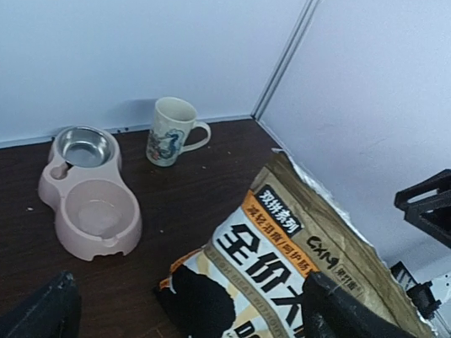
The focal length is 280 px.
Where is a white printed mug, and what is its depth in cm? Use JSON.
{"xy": [169, 143], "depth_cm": 60.4}
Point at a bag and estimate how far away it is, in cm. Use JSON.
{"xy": [236, 287], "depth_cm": 29.2}
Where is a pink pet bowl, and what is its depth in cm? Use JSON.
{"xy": [95, 207], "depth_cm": 50.5}
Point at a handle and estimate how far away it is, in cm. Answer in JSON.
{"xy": [202, 125], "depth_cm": 61.2}
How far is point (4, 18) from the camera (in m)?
0.404
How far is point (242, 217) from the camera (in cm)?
29.1
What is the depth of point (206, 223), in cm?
56.8
